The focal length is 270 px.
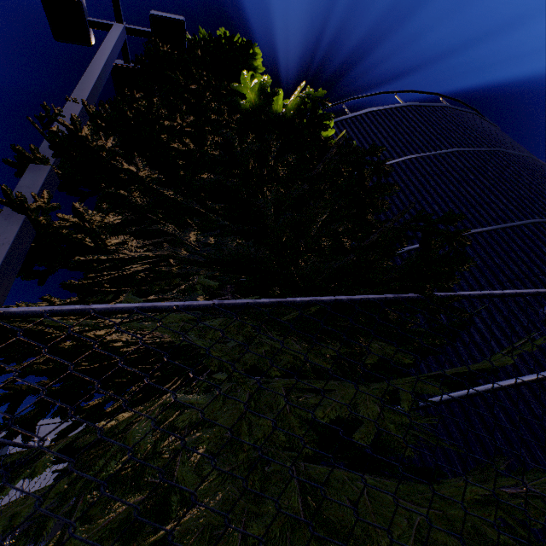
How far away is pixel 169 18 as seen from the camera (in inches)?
209

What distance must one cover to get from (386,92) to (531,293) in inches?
454

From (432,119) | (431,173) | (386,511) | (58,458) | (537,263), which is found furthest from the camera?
(432,119)

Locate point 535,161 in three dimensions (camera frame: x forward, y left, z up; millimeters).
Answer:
(8656, -8318, 3530)

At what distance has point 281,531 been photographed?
4.58 ft

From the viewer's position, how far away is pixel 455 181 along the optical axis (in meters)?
7.32

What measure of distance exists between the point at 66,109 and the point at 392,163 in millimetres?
7792

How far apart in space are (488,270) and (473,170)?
3.53m

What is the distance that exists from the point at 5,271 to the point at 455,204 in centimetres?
828

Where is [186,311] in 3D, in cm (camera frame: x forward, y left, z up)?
(111, 35, -16)

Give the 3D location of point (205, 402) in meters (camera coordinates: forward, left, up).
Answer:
(2.37, 0.59, -1.12)

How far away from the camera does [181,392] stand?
106 inches

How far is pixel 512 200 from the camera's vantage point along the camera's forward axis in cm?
681

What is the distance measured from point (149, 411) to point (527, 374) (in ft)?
19.0

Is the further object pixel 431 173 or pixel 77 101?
pixel 431 173

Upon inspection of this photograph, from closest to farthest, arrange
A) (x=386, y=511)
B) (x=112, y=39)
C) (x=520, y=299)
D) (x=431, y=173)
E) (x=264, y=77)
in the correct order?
(x=386, y=511)
(x=264, y=77)
(x=112, y=39)
(x=520, y=299)
(x=431, y=173)

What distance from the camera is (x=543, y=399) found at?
4.36 m

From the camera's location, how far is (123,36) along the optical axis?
5160mm

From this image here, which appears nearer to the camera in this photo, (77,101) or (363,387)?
(363,387)

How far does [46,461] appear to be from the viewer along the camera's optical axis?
6.59ft

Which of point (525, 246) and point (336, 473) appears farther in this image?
point (525, 246)

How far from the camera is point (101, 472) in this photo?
5.54ft

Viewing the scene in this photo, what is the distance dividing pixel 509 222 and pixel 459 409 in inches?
181
